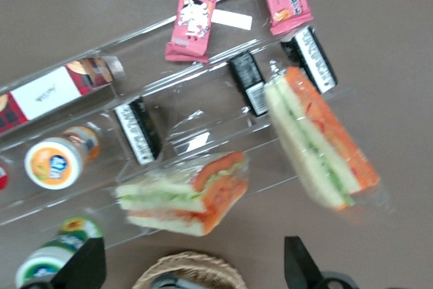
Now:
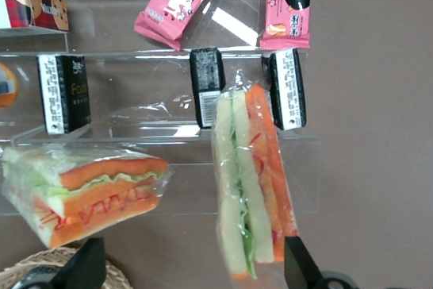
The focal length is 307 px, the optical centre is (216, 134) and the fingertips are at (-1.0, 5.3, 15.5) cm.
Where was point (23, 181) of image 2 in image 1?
[152, 203]
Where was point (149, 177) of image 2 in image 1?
[236, 167]
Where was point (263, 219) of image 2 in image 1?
[340, 163]
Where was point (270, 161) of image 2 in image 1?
[327, 120]
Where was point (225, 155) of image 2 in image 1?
[291, 128]
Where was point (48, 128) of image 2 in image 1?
[140, 160]
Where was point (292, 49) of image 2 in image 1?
[307, 28]
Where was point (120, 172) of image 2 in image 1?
[219, 170]
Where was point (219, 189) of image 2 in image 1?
[293, 156]
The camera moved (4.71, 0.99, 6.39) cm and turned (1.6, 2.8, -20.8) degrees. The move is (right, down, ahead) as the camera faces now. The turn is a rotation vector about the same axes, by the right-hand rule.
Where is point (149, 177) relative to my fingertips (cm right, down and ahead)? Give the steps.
In image 1: (236, 167)
Lens distortion: small
Without the rotation = (236, 167) rotated by (-1.6, -2.8, 20.8) degrees = (207, 178)
Disparity in x = 207 - 149 = 58 px
Pixels from centre = 207 - 216 = -9 px
Depth = (focal length * move right - pixels from centre * move ahead) / disparity = (307 * 4.71 - (-9) * 6.39) / 58 = (1445.97 - (-57.51)) / 58 = 1503.48 / 58 = 25.9 cm
Right of the camera = (x - centre x) * depth / focal length = (149 - 216) * 25.9 / 307 = -5.7 cm
Down from the camera = (y - centre y) * depth / focal length = (177 - 134) * 25.9 / 307 = 3.6 cm
From the fingertips = (right, down, depth) - fingertips = (-5.7, 3.6, 25.9) - (-1.0, 5.3, 15.5) = (-4.7, -1.7, 10.4) cm
Would closing now pinch that exact spot? no
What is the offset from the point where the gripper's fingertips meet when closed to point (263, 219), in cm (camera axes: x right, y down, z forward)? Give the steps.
In image 1: (340, 163)
Lens distortion: small
Without the rotation = (340, 163) rotated by (-1.6, -2.8, 20.8) degrees = (304, 210)
Disparity in x = 304 - 263 = 41 px
Pixels from centre = 304 - 216 = 88 px
Depth = (focal length * move right - pixels from centre * move ahead) / disparity = (307 * 4.71 - 88 * 6.39) / 41 = (1445.97 - 562.32) / 41 = 883.65 / 41 = 21.6 cm
Right of the camera = (x - centre x) * depth / focal length = (263 - 216) * 21.6 / 307 = 3.3 cm
Down from the camera = (y - centre y) * depth / focal length = (219 - 134) * 21.6 / 307 = 6.0 cm
From the fingertips = (right, down, depth) - fingertips = (3.3, 6.0, 21.6) - (-1.0, 5.3, 15.5) = (4.3, 0.7, 6.1) cm
Would closing now pinch that exact spot? no
